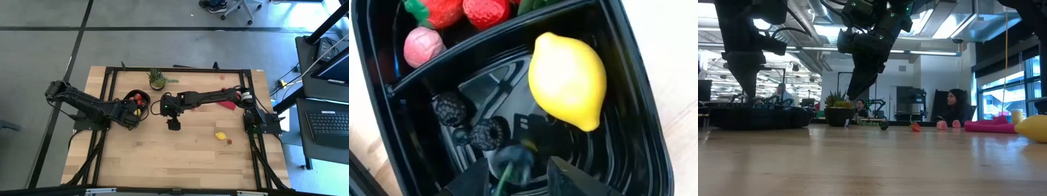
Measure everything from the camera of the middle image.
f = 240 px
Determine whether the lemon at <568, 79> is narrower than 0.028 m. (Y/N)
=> N
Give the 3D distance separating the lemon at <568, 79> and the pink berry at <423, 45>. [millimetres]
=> ~105 mm
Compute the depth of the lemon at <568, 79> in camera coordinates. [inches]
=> ~5.4 in
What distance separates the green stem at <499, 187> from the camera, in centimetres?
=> ~18.1 cm
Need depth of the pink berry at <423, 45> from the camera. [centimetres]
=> ~17.4 cm
